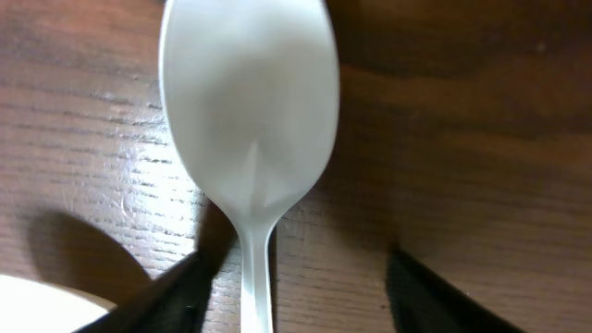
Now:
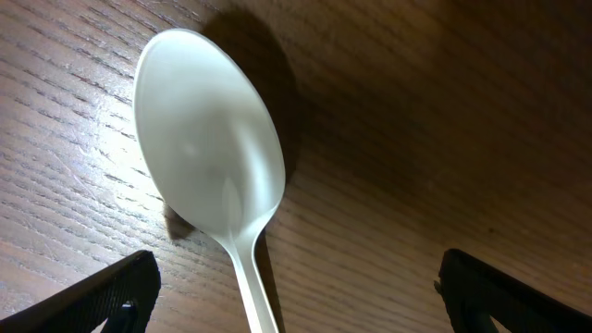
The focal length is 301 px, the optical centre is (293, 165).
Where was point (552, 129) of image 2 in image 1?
[384, 212]
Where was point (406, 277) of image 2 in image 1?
out of view
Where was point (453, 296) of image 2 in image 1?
on the gripper
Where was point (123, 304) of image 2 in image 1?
on the gripper
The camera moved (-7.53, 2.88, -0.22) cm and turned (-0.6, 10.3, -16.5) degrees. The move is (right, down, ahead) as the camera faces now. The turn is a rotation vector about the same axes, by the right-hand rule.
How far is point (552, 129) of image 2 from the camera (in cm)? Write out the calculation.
Same point in image 1: (384, 212)
Lens distortion: small
With the camera's turn undone = (384, 212) rotated by (0.6, -10.3, 16.5) degrees = (312, 223)
Disparity in x = 312 − 552 = -240 px
Pixels from centre = 312 − 293 = 19 px
Depth = (focal length × move right − pixels from centre × move ahead) ÷ disparity = (301 × (-7.53) − 19 × (-0.22)) ÷ (-240) = (-2266.53 − (-4.18)) ÷ (-240) = -2262.35 ÷ (-240) = 9.4 cm
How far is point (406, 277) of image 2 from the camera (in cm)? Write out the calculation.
Same point in image 1: out of view, so can't triangulate
Depth by eye ≈ 11.8 cm
